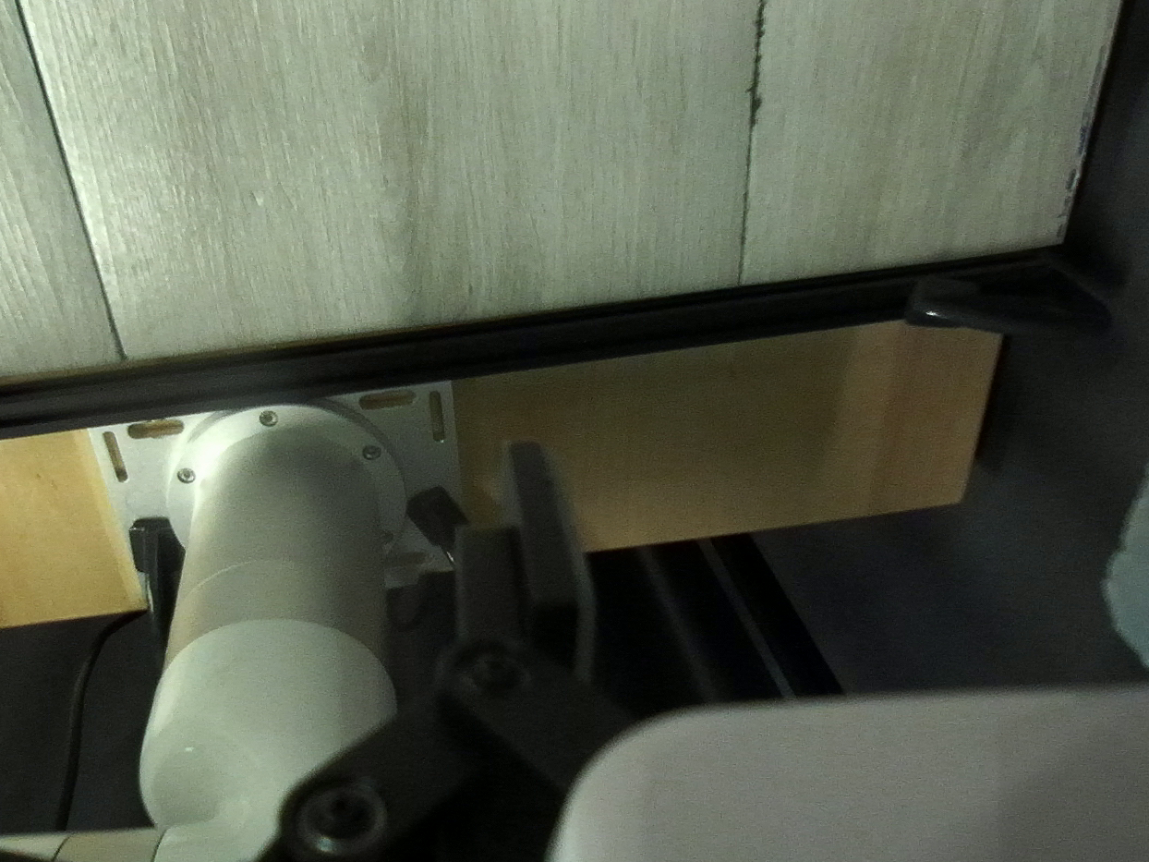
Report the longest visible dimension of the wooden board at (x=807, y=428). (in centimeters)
About 28.5 cm.
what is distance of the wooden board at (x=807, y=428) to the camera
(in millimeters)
About 539 mm.
